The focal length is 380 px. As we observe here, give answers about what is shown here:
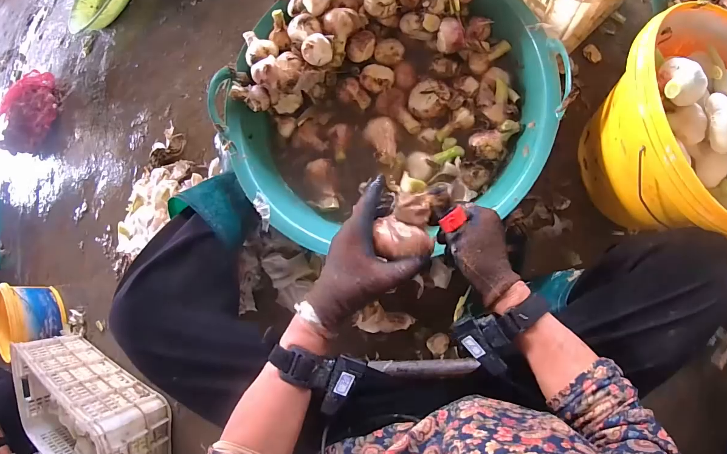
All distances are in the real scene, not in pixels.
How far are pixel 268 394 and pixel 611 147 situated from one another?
1.744 feet

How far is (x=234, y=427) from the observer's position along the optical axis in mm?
314

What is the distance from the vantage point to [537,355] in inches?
12.76

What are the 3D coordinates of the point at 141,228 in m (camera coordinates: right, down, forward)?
(-0.477, 0.001, 0.701)

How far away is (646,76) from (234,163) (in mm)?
604

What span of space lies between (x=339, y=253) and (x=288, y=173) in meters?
0.314

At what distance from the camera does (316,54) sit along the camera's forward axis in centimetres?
54.4

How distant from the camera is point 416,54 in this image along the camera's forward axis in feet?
1.993

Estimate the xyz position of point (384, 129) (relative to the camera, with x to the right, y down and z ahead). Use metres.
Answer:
(0.033, -0.162, 0.608)

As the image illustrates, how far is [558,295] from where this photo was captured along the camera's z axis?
0.435 meters

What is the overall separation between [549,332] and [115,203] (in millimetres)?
1133

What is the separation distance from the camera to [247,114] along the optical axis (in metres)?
0.626

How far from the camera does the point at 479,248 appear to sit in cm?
35.2

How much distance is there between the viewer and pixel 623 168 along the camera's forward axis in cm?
42.1

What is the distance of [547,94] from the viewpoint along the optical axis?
49.2 centimetres

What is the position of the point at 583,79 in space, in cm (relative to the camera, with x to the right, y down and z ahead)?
(43.5, -30.5, 62.1)

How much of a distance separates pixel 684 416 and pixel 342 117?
933 mm

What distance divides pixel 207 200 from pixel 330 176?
211 mm
